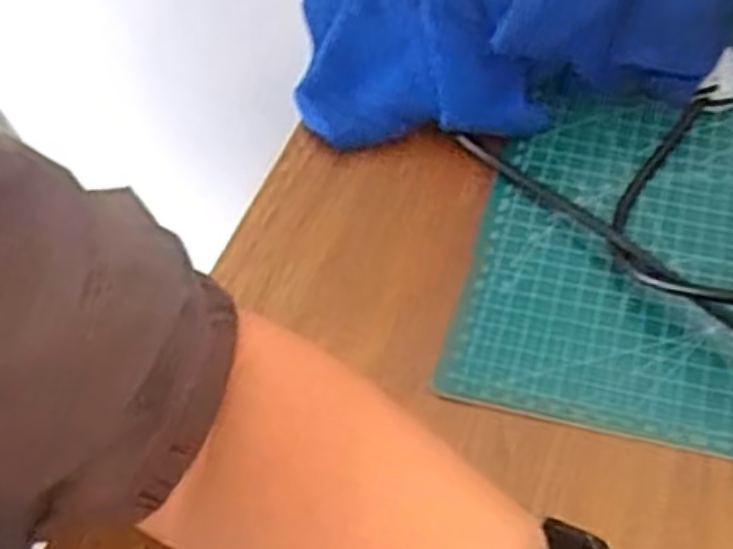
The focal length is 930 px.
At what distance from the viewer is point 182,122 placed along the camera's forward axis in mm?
753

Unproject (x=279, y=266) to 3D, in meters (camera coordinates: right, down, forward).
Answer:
(-0.040, -0.004, 0.450)

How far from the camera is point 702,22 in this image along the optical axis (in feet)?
1.534

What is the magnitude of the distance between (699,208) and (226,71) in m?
0.392

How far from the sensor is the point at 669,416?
37.1 centimetres

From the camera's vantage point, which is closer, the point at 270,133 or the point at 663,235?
the point at 663,235

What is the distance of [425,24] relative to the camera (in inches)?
18.26

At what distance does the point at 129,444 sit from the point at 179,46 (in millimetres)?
487

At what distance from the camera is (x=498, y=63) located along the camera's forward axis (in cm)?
45.6

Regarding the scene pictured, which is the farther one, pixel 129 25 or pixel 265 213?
pixel 129 25

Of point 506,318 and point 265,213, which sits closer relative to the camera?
point 506,318

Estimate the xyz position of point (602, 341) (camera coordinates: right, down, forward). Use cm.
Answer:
(10.3, 2.9, 39.7)

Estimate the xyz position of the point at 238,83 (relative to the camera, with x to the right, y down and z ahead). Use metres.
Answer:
(-0.092, -0.141, 0.706)

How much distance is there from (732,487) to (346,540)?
6.81 inches

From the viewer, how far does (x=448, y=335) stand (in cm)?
40.8

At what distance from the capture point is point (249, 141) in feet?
2.400

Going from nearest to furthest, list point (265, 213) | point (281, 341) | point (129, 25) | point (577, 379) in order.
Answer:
point (281, 341)
point (577, 379)
point (265, 213)
point (129, 25)

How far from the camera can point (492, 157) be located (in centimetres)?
46.1

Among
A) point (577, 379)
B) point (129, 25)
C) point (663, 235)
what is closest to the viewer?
point (577, 379)

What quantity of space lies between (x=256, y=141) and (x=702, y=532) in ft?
1.581

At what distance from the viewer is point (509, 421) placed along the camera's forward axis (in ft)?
1.249

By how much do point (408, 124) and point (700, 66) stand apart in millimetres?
156

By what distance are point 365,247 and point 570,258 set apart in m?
0.099
